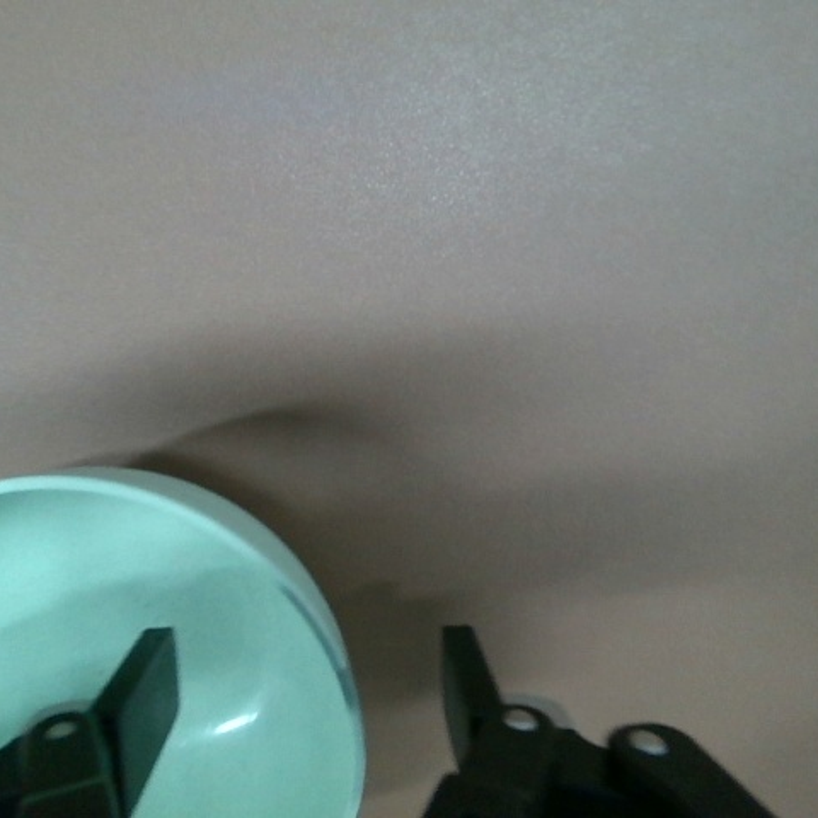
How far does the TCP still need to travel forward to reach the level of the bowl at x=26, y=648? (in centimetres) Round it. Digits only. 4
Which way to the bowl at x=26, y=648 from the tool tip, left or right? left
